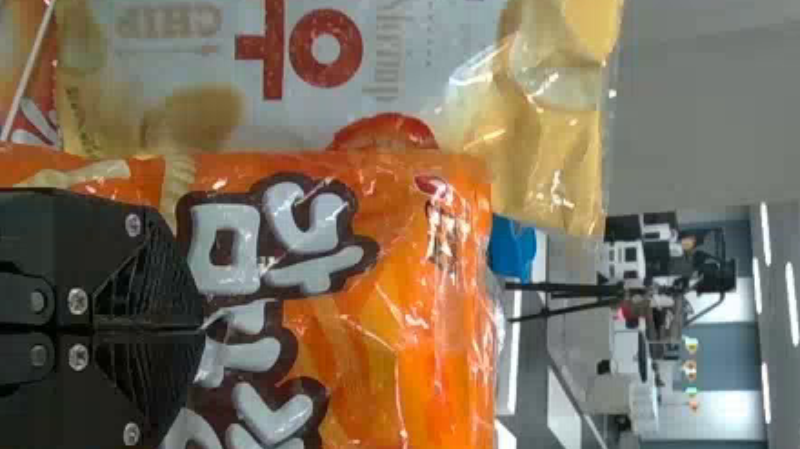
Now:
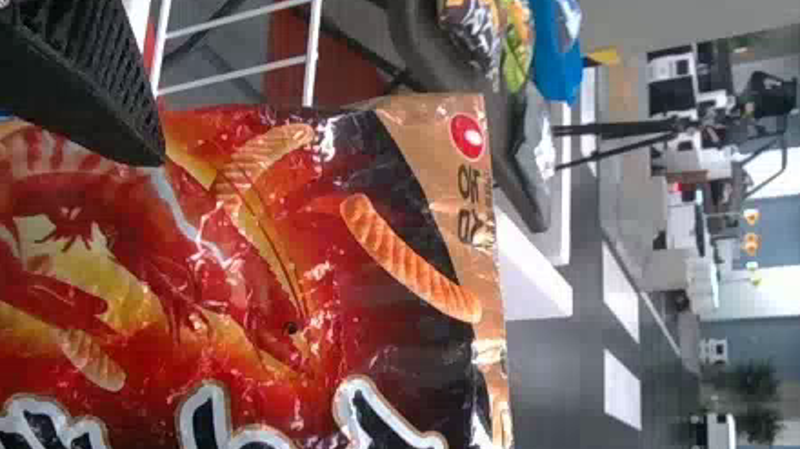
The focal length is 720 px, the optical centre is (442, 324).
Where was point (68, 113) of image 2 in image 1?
moved
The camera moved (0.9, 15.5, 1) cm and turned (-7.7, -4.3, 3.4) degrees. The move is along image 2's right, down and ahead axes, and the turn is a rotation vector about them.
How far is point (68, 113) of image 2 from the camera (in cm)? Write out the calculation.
In image 1: it moved, so can't triangulate
Estimated depth ~ 13.1 cm
